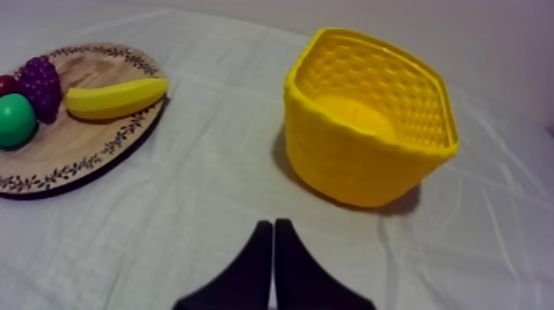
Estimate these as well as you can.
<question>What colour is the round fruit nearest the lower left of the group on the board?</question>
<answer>Green.</answer>
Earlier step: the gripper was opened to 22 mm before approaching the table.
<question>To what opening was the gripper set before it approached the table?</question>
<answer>22 mm.</answer>
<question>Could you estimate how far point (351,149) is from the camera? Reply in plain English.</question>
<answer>The estimated depth of point (351,149) from the camera is 26.5 centimetres.</answer>
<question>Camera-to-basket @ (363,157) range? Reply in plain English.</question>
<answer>From the lens, the basket @ (363,157) is about 26.6 centimetres away.</answer>
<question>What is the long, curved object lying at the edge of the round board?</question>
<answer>It appears to be a banana, possibly a toy one.</answer>
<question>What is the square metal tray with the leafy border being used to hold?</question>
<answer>The item with the leafy border is a round wooden board rather than a square metal tray, and it holds fruit.</answer>
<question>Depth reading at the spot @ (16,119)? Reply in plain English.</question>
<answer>Looking through the camera, the spot @ (16,119) is about 26.2 centimetres away.</answer>
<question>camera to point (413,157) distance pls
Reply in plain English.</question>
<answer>The camera is separated from point (413,157) by 25.5 centimetres.</answer>
